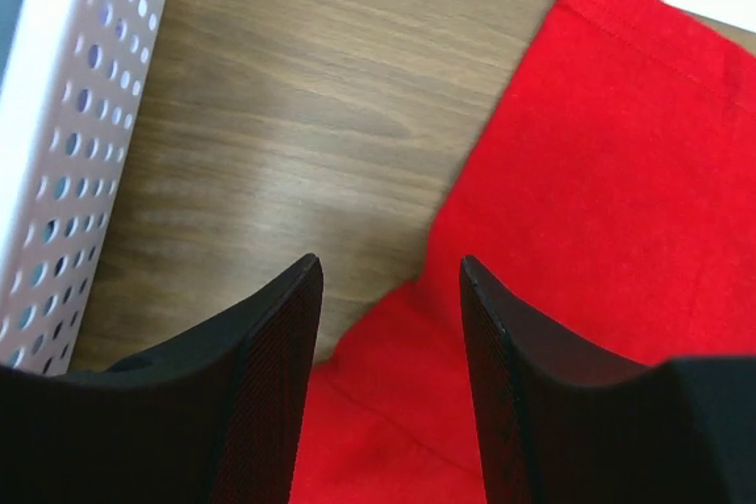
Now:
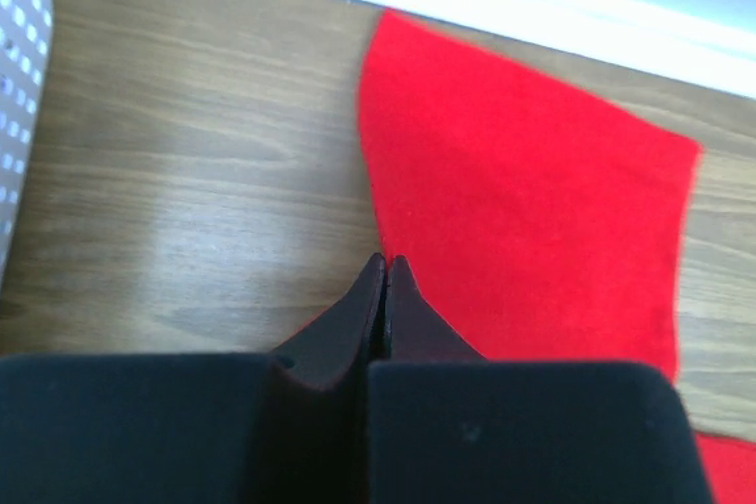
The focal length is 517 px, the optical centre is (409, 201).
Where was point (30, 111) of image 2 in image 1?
[143, 60]
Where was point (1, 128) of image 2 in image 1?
[113, 78]
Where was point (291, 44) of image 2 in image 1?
[428, 2]
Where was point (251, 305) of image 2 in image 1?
[356, 299]
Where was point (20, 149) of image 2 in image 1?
[130, 102]
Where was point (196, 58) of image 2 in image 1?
[321, 12]
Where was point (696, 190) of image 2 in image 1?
out of view
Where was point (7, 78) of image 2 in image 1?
[122, 21]
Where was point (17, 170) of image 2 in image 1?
[126, 125]
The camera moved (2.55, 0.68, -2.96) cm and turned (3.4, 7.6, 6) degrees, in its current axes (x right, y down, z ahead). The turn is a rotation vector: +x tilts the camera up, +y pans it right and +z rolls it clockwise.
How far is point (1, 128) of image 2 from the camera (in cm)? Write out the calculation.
Match in image 1: (113, 78)
Lens distortion: small
Corrected for the turn = (113, 78) rotated by (-3.4, -7.6, -6) degrees = (7, 138)
Disparity in y = 138 - 128 = 10 px
Pixels from centre = 138 - 201 = -63 px
Depth = (focal length · move down - pixels from centre · move ahead) / disparity = (517 · 0.68 - (-63) · (-2.96)) / 10 = (351.56 - 186.48) / 10 = 165.08 / 10 = 16.5 cm
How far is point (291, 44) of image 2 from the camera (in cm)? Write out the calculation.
Match in image 1: (428, 2)
Lens distortion: small
Corrected for the turn = (428, 2) rotated by (-3.4, -7.6, -6) degrees = (341, 38)
Disparity in x = 341 - 291 = 50 px
Pixels from centre = 341 - 409 = -68 px
Depth = (focal length · move right - pixels from centre · move ahead) / disparity = (517 · 2.55 - (-68) · (-2.96)) / 50 = (1318.35 - 201.28) / 50 = 1117.07 / 50 = 22.3 cm
